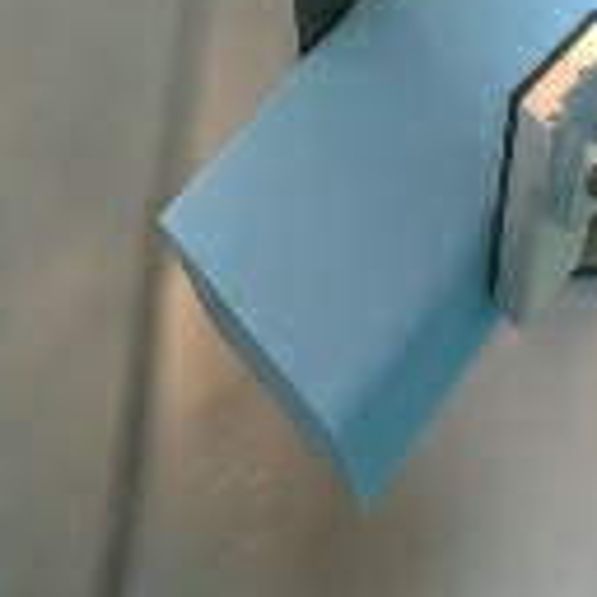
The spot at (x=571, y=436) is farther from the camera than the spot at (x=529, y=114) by 19.4 centimetres.
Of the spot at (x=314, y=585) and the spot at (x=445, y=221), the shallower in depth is the spot at (x=445, y=221).
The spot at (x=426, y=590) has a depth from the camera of 27.3 centimetres.
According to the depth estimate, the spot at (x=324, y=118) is 13.5 centimetres from the camera.
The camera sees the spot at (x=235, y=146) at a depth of 13.7 centimetres.
